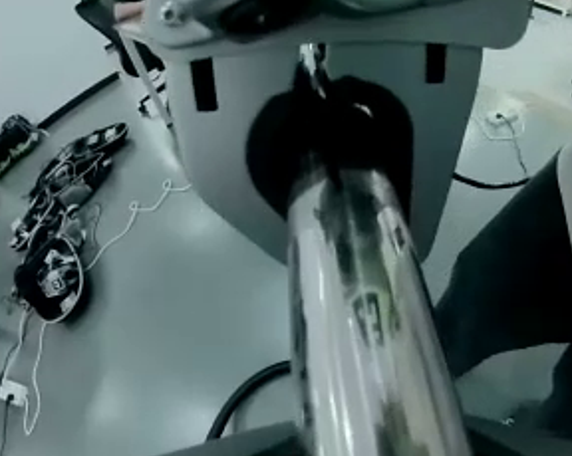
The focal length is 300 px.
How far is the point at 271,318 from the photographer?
1038 mm

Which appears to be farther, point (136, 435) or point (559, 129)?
point (559, 129)

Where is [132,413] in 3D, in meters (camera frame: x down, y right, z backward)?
(0.625, -0.588, -0.957)

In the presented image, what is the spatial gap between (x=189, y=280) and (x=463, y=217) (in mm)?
1157

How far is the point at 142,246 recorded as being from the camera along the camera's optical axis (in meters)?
1.46

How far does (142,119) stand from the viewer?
2440 mm

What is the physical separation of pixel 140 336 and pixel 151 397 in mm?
257

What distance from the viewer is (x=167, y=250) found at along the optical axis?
1.39 metres

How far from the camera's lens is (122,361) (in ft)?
3.60

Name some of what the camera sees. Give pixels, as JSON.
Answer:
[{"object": "chrome tube", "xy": [366, 336]}]

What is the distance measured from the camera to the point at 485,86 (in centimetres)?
173.7

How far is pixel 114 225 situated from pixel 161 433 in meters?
1.12

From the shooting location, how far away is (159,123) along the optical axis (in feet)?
7.50

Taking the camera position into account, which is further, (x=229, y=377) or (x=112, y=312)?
(x=112, y=312)

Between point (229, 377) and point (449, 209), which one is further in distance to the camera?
point (449, 209)

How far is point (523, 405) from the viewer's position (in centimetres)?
59.6

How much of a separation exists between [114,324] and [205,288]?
1.457 ft

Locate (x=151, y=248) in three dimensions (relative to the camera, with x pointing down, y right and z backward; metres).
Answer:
(0.086, -0.628, -1.429)
